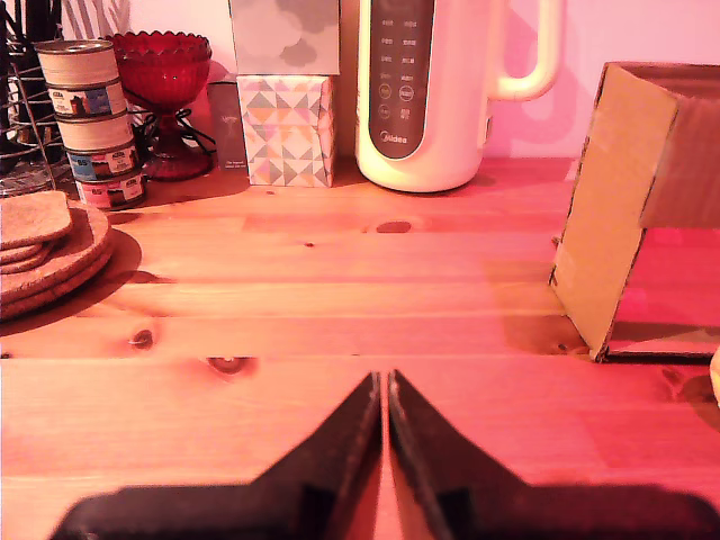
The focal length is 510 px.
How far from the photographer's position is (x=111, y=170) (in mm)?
512

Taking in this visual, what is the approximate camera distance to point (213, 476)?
0.265 metres

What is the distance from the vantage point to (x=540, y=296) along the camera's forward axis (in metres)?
0.397

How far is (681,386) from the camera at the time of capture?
0.319 meters

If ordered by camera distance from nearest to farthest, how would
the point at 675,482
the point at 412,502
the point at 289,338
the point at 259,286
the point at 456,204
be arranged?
the point at 412,502 → the point at 675,482 → the point at 289,338 → the point at 259,286 → the point at 456,204

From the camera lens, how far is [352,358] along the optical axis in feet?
1.110

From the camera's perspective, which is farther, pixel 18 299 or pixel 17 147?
pixel 17 147

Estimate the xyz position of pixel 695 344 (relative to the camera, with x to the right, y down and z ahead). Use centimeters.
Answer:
(22.5, 4.8, 34.6)

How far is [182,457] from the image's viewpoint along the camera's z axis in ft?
0.901

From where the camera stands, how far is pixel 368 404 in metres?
0.107

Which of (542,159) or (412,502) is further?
(542,159)

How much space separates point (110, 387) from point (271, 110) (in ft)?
1.174

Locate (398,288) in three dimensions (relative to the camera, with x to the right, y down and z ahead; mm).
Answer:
(28, 11, 406)

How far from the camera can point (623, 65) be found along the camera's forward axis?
0.335 m

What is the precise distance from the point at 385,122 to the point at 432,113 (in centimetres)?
5.1

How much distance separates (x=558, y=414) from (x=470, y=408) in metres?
0.051

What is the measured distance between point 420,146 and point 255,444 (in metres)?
0.379
